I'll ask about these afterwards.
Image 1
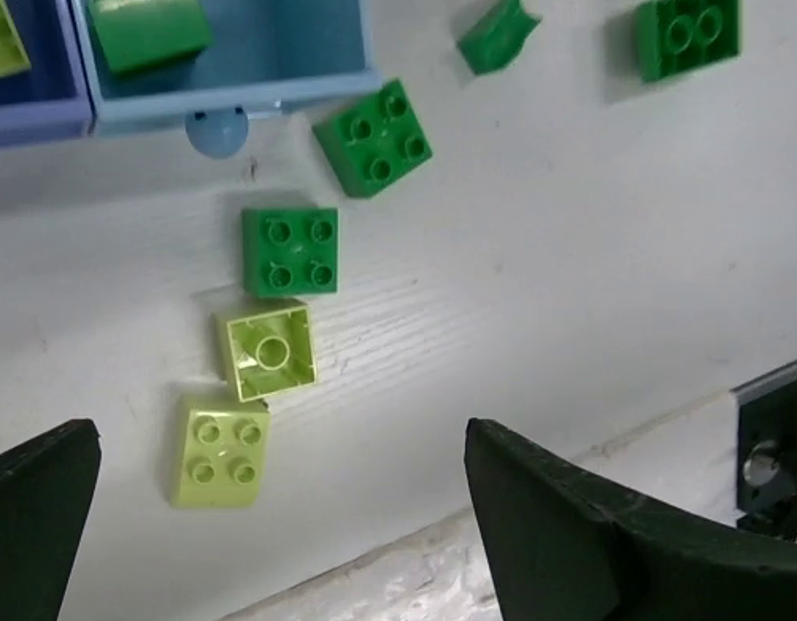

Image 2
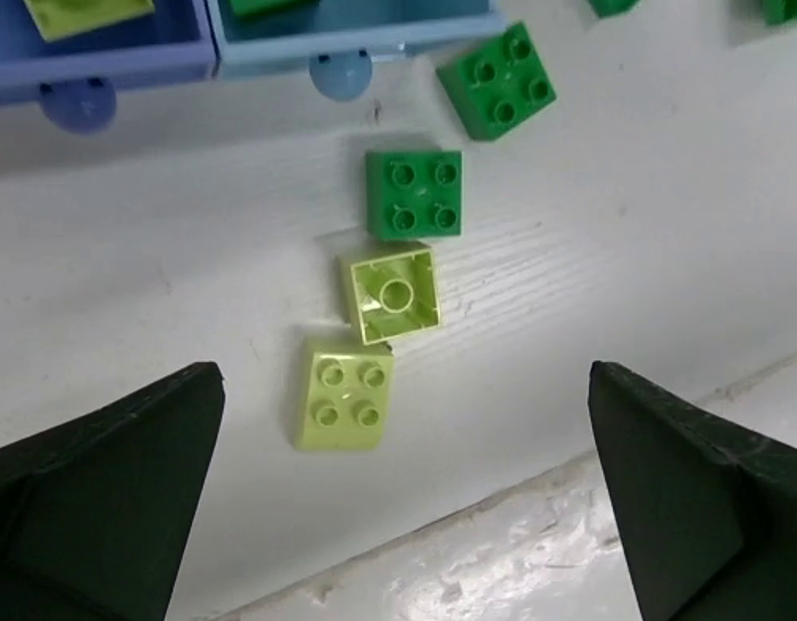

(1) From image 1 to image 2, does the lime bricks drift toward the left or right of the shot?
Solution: Right
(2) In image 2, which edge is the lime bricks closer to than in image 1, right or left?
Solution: Right
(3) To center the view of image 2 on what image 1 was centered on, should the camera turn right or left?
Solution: Right
